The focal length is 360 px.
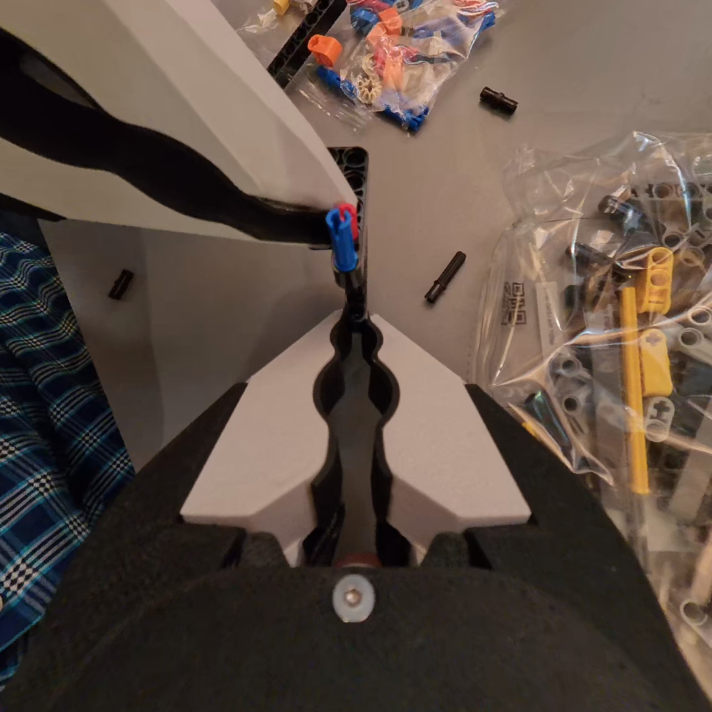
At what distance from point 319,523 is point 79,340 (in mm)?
212

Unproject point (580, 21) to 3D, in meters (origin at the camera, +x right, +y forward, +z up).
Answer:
(0.095, 0.150, 0.142)

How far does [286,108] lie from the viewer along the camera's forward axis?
70 millimetres

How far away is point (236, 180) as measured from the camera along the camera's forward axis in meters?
0.072

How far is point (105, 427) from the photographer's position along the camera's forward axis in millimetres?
197

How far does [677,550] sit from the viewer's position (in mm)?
120

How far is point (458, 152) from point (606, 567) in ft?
0.514

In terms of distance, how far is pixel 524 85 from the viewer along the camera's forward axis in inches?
5.99

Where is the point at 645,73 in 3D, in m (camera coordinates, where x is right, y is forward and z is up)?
(0.116, 0.142, 0.114)

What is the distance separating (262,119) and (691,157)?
0.162m

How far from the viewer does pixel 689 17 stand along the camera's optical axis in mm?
141

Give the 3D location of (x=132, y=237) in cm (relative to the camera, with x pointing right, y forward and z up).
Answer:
(-11.6, 18.7, 6.2)

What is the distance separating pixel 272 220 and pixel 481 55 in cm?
14.7

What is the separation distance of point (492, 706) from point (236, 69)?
9.7cm

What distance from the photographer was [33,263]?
8.38 inches

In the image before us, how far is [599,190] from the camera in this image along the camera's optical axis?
141 mm

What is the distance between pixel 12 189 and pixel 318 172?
0.225 ft

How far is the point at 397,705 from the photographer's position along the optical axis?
42mm
